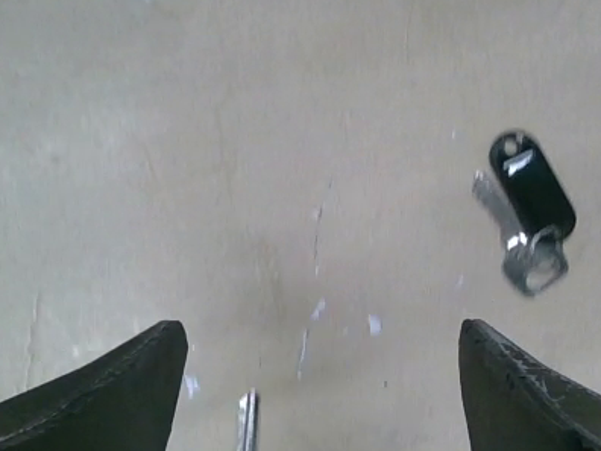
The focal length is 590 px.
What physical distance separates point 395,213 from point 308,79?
0.063m

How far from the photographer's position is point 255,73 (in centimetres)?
23.5

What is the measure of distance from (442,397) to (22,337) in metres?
0.157

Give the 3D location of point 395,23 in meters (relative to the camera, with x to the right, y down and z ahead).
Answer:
(0.039, -0.082, 0.239)

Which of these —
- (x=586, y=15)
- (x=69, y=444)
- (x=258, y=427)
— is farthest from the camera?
(x=586, y=15)

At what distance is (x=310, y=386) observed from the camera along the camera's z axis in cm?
22.2

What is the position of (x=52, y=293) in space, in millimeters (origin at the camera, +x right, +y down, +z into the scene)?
(-90, 25, 224)

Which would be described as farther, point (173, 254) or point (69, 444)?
point (173, 254)

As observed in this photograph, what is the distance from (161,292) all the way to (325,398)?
0.073 m

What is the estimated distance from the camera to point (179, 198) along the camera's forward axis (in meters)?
0.229

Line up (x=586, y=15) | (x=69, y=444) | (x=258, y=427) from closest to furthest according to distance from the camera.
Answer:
(x=69, y=444) < (x=258, y=427) < (x=586, y=15)

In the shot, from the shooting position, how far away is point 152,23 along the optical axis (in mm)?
236

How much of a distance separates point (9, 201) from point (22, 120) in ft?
0.101

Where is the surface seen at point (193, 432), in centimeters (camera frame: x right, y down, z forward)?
(-3.9, 7.6, 21.9)

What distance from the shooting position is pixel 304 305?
225 millimetres

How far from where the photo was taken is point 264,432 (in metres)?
0.220

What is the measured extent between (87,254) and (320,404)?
0.103m

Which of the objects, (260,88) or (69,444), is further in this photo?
(260,88)

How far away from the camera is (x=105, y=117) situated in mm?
232

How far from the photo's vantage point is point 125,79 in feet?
0.766

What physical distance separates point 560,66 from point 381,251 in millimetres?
110

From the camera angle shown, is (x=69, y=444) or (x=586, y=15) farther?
(x=586, y=15)

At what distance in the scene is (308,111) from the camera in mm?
234
